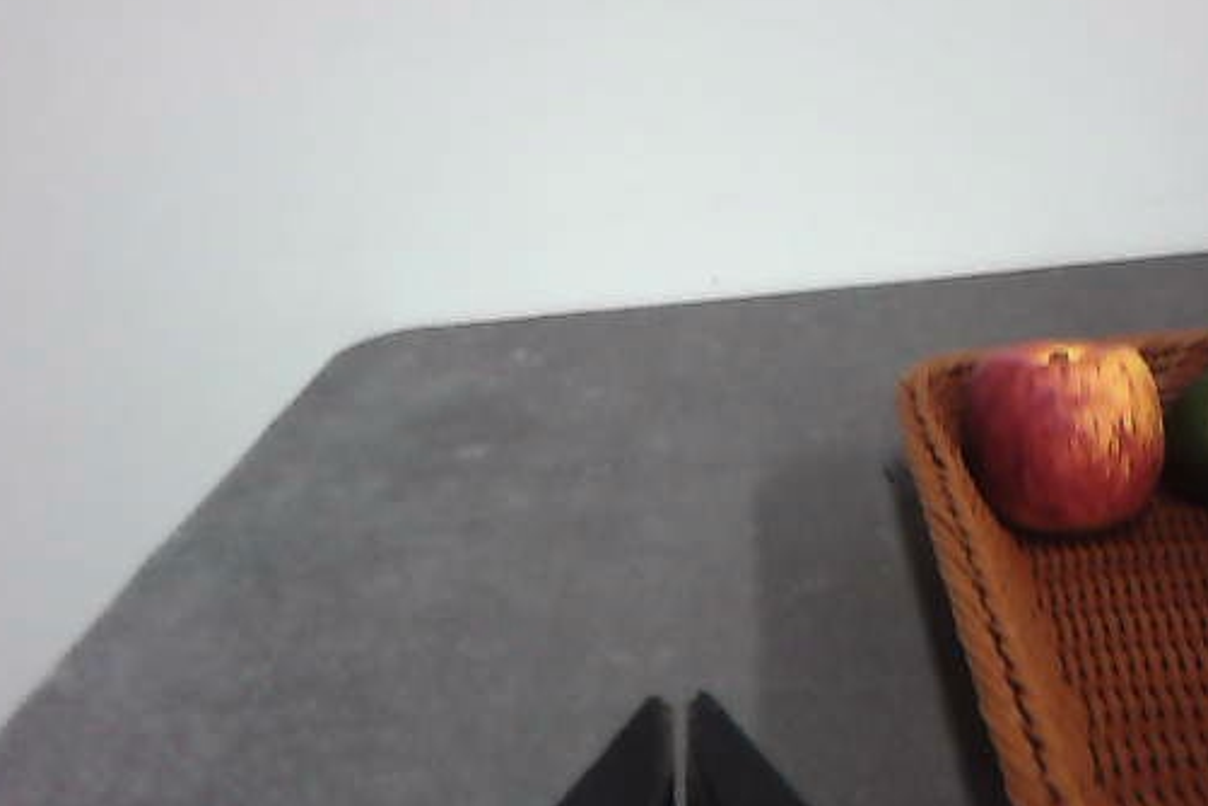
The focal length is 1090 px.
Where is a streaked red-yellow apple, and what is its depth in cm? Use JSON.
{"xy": [1062, 416], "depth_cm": 38.4}
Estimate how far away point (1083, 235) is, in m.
0.720
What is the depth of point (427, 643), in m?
0.419
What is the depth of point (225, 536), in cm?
51.5
